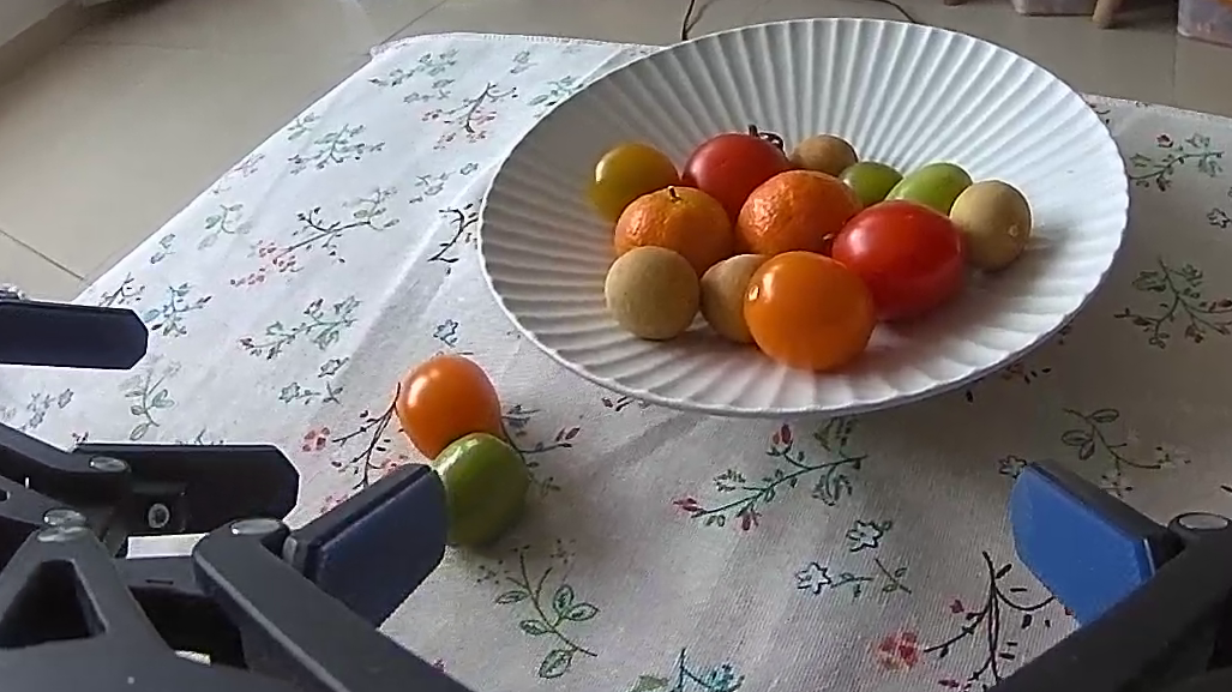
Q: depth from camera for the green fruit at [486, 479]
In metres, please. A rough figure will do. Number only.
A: 0.23
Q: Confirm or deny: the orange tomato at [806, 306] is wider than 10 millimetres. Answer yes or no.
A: Yes
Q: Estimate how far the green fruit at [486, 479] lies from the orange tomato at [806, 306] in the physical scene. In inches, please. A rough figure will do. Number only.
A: 4
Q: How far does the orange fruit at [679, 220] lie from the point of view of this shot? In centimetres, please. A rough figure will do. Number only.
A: 26
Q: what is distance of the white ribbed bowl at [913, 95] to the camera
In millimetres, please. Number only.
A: 335
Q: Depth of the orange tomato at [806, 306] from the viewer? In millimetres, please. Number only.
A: 220
